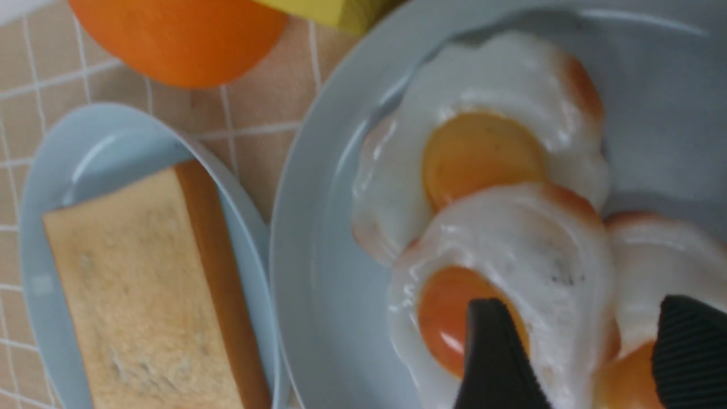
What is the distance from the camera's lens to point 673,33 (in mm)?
125

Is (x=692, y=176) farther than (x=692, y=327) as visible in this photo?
Yes

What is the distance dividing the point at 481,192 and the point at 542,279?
1.13 inches

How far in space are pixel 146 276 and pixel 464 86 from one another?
0.167 meters

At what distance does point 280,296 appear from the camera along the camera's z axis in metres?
0.189

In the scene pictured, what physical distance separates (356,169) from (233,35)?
60 mm

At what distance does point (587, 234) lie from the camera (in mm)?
135

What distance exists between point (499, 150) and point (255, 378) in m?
0.143

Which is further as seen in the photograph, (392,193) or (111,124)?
(111,124)

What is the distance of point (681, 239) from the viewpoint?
129 mm

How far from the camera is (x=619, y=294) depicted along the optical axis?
13.8 cm

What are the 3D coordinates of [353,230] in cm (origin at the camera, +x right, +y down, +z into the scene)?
(-0.7, 0.6, 18.2)

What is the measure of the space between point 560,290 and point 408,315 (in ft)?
0.189

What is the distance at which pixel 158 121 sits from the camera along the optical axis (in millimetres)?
210

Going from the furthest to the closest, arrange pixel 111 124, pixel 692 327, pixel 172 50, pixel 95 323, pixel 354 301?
pixel 95 323, pixel 111 124, pixel 354 301, pixel 172 50, pixel 692 327

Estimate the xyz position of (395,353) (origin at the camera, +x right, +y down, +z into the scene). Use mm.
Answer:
(8, 51, 188)

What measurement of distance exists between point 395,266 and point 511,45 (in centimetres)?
7.8

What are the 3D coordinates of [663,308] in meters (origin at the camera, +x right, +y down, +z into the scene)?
(0.060, 0.019, 0.107)

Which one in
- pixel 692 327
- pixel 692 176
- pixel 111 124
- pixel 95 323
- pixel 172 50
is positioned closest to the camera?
pixel 692 327

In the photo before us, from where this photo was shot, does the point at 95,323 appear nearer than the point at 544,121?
No

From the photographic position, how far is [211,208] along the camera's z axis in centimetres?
21.8

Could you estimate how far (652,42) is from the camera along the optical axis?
12.9 cm

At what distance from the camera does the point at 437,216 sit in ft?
0.515
